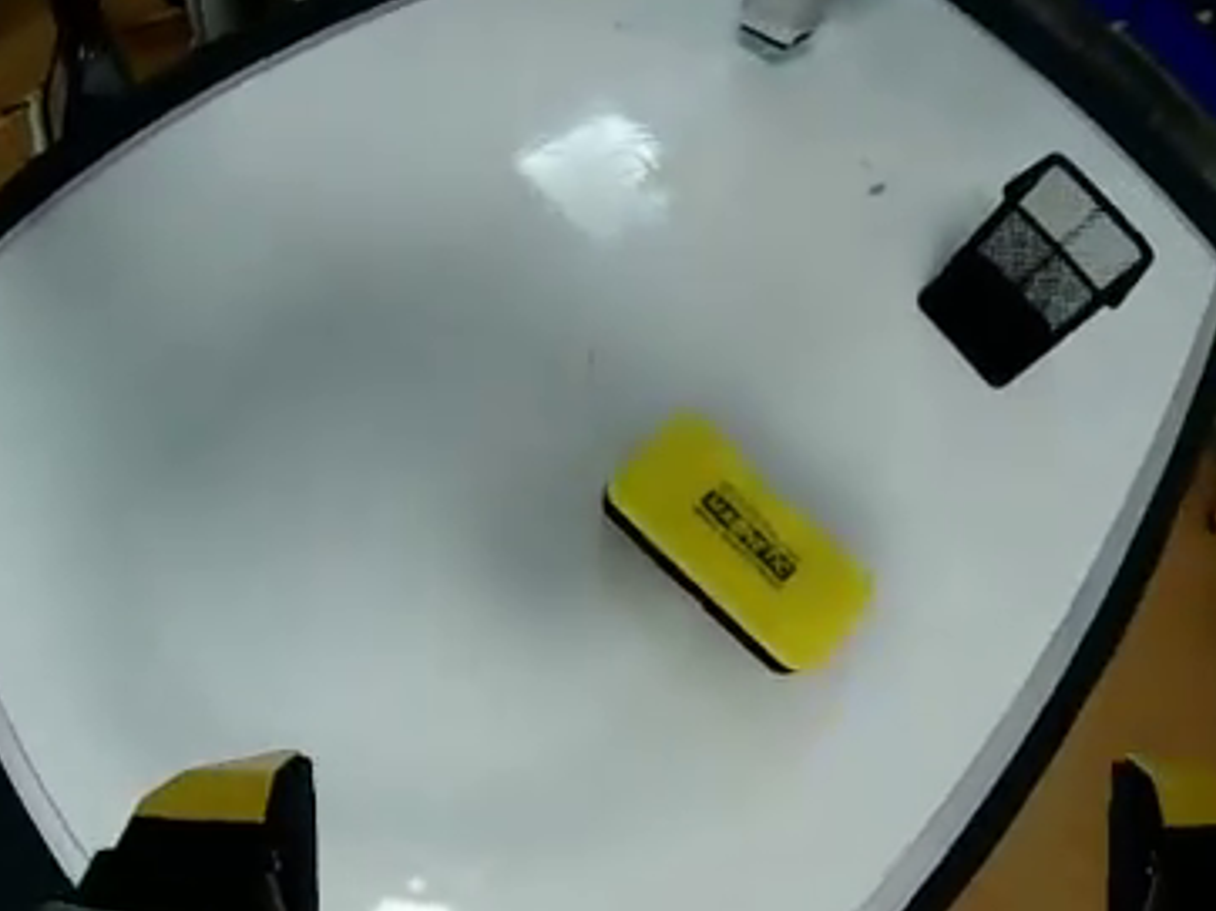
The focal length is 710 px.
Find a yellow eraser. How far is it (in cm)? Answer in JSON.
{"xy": [690, 499], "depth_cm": 27.6}
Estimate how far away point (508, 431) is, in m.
0.293
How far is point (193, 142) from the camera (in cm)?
30.4
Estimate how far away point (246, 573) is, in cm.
24.0
